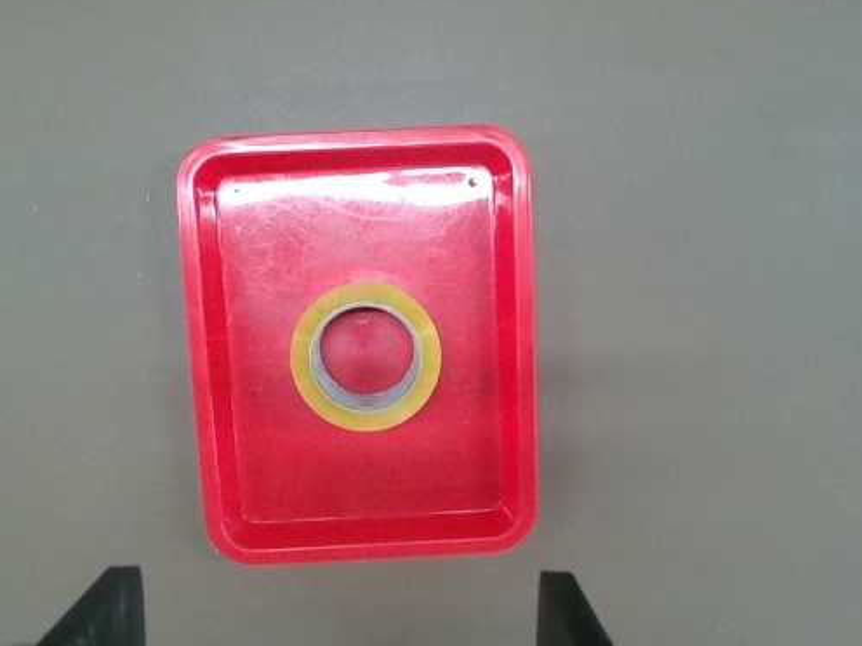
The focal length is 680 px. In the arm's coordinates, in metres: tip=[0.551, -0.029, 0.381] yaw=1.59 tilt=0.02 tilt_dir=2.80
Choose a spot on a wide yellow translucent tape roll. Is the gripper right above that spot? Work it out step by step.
Wide yellow translucent tape roll: at (355, 410)
Spot straight below the gripper: (370, 370)
Offset right in the picture: about -0.011 m
Offset up in the picture: about -0.024 m
Picture right, in the arm's axes = (cos(yaw), sin(yaw)) = (cos(1.59), sin(1.59)) = (-0.019, 1.000)
Picture up, in the arm's axes = (-sin(yaw), cos(yaw)) = (-1.000, -0.019)
Move = offset right * picture right + offset up * picture up = -0.011 * (-0.019, 1.000) + (-0.024) * (-1.000, -0.019) = (0.024, -0.011) m
Goal = tip + move = (0.551, -0.029) + (0.024, -0.011) = (0.575, -0.040) m
Length of the move = sqrt(0.024^2 + (-0.011)^2) = 0.026 m
Lined up (within 0.02 m)? 0.026 >= 0.02, so no
